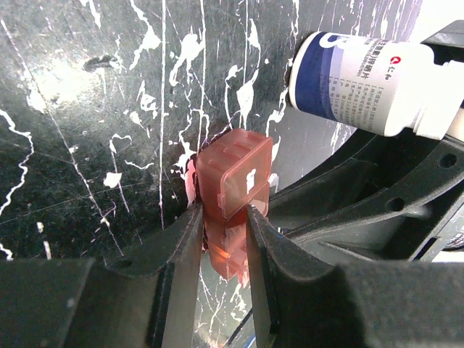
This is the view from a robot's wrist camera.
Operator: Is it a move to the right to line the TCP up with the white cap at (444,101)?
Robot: yes
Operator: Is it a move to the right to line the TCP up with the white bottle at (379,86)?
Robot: yes
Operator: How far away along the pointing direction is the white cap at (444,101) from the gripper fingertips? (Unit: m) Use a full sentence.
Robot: The approach depth from the fingertips to the white cap at (444,101) is about 0.032 meters.
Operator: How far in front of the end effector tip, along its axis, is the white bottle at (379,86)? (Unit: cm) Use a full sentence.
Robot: To be level with the white bottle at (379,86), the gripper must still advance 4.3 centimeters.
